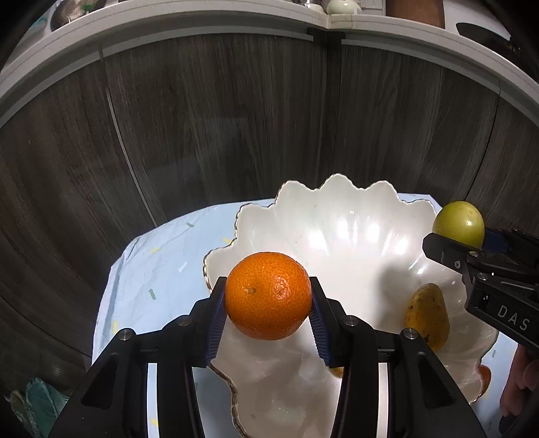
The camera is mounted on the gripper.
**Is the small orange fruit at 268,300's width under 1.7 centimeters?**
No

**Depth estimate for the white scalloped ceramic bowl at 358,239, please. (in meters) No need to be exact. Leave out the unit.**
0.23

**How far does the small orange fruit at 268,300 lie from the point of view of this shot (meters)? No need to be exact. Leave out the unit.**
0.09

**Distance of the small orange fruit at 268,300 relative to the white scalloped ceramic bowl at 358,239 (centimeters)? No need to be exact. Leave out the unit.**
18

